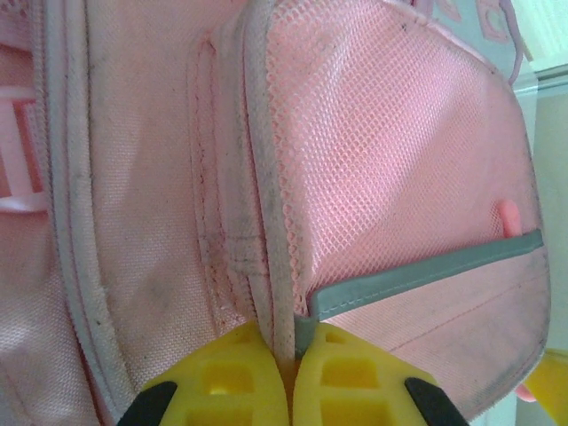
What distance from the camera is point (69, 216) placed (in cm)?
9.0

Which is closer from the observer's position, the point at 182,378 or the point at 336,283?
the point at 182,378

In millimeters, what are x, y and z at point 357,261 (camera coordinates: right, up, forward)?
(21, -14, 101)

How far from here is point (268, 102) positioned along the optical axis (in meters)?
0.078

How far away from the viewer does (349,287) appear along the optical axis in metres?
0.097

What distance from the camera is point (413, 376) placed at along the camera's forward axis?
64 mm

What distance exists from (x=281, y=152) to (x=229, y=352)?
1.79 inches

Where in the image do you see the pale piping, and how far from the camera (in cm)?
(266, 222), 7.9 cm

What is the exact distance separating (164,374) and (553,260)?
2.400ft

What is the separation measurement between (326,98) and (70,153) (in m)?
0.067

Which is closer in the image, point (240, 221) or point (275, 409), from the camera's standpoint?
point (275, 409)

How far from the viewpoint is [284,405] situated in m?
0.057

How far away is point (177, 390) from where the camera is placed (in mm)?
61

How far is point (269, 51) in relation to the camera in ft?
0.255

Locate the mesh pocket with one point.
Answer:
(382, 151)

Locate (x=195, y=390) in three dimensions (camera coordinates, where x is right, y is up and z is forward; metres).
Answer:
(-0.016, -0.031, 0.061)

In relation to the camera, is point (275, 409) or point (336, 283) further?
point (336, 283)

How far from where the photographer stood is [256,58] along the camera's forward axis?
0.255 ft

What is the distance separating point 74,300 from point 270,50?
80mm
